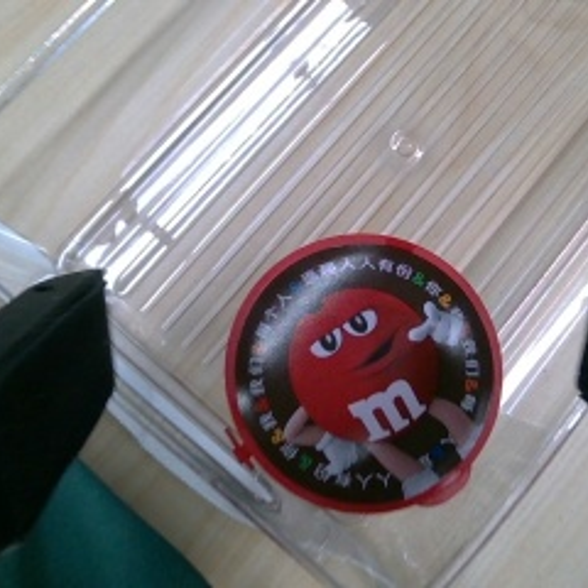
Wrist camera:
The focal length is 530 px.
Can the hand, opened 5 inches, get around the round red candy tin? Yes or no?
yes
Find the depth of the round red candy tin. Reply in plain English.
Maybe 4.2 inches.
